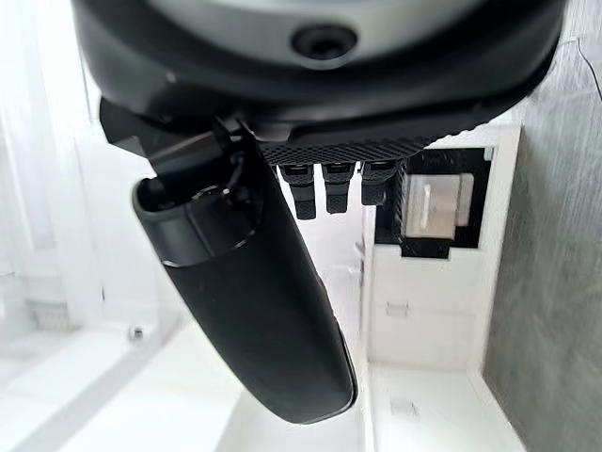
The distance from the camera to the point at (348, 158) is 9 centimetres.
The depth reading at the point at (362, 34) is 5 centimetres.
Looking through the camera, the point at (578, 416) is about 102 centimetres away.
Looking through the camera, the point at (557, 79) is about 121 centimetres away.
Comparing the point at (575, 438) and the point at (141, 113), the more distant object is the point at (575, 438).
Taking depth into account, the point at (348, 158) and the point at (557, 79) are 170 centimetres apart.
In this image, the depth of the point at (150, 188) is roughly 6 centimetres.
